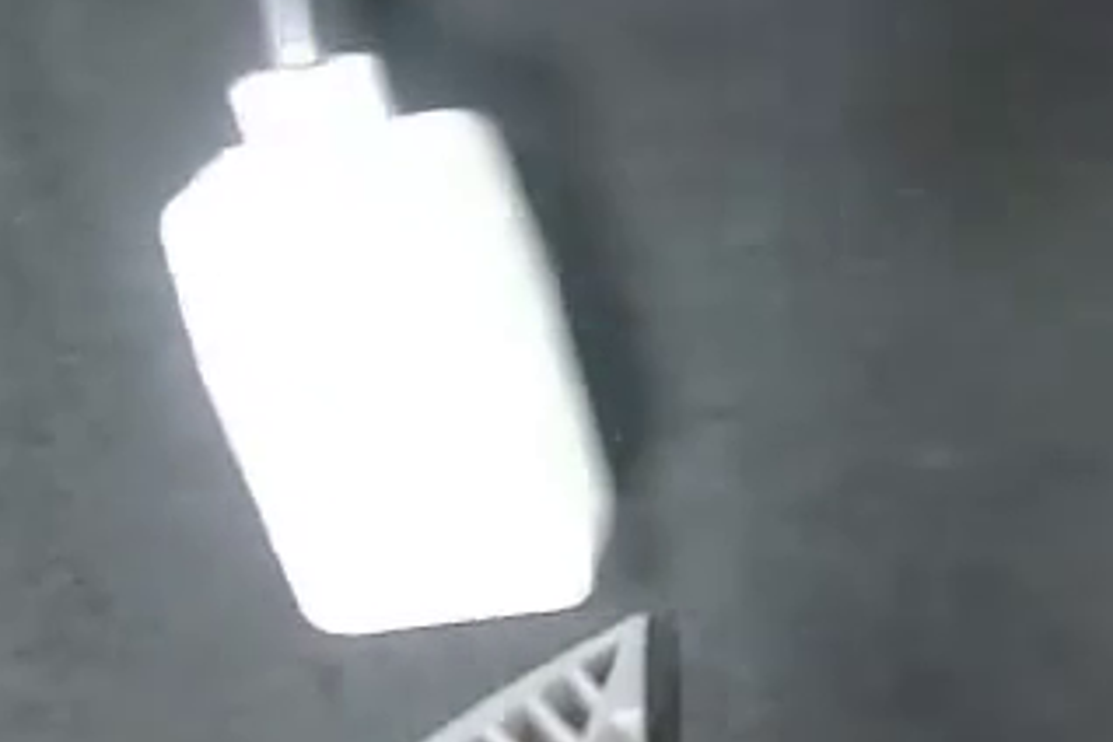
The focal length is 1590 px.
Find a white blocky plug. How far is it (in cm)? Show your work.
Pixel: (369, 292)
Edges: (298, 67), (466, 616)
Size in pixels = √((466 - 298)² + (616 - 67)²) = 574 px
Real size ≈ 5.5 cm
Distance = focal length × real size / size in pixels = 1590 × 5.5 / 574 = 15.2 cm
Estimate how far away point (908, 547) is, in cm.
17.8
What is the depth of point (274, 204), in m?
0.143
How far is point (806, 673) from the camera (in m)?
0.185
